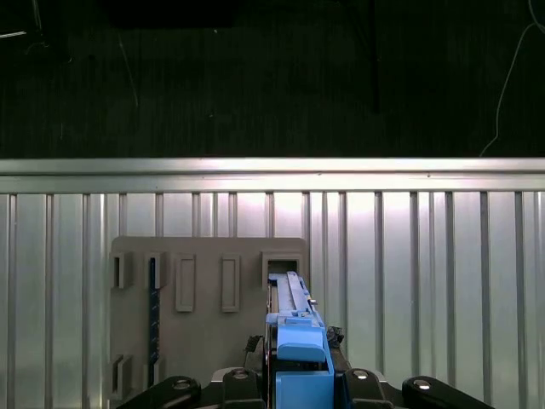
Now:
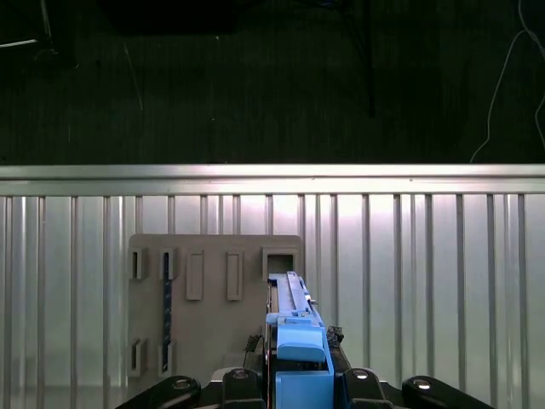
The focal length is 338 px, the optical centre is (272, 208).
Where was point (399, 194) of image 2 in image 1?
[416, 192]
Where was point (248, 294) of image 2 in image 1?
[246, 304]
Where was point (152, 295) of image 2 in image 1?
[138, 305]
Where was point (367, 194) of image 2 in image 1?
[380, 192]
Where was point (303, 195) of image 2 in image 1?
[308, 193]
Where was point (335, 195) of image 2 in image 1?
[345, 193]
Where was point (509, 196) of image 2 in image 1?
[540, 193]
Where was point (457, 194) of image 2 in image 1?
[481, 191]
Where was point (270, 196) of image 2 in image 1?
[271, 194]
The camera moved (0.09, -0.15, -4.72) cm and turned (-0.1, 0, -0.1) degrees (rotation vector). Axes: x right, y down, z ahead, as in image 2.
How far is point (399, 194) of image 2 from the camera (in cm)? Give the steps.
Same point in image 1: (416, 192)
Lens distortion: small
Corrected for the turn = (416, 192) rotated by (0.1, 0, 0.1) degrees = (416, 192)
Shift in x = 416 − 399 = 17 px
Pixels from centre = 416 − 272 = 144 px
Depth = (focal length × move right − pixels from centre × move ahead) ÷ shift = (338 × 0.09 − 144 × (-4.72)) ÷ 17 = (30.42 − (-679.68)) ÷ 17 = 710.1 ÷ 17 = 41.8 cm
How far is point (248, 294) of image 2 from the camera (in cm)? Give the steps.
Same point in image 1: (246, 304)
Lens distortion: small
Corrected for the turn = (246, 304) rotated by (0.1, 0, 0.1) degrees = (246, 303)
Shift in y = 303 − 294 = 9 px, too small to triangulate
Estimated depth ≈ 39.9 cm
